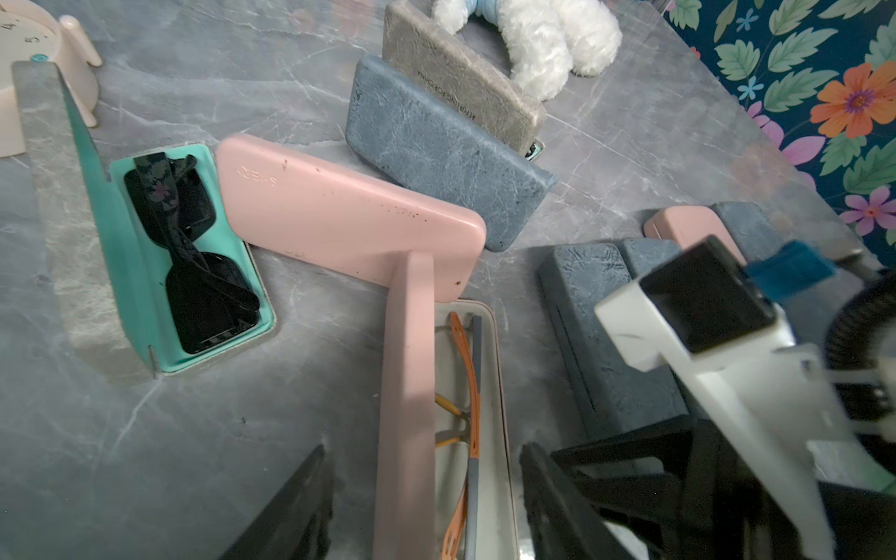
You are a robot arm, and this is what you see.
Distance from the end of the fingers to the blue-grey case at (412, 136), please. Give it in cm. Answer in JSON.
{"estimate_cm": 20}
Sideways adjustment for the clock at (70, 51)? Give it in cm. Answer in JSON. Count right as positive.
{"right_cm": -28}
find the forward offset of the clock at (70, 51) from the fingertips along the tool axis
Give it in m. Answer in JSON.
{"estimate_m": 0.22}
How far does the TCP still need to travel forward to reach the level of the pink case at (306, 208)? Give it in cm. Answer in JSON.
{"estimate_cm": 13}
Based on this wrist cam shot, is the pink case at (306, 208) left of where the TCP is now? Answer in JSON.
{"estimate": true}
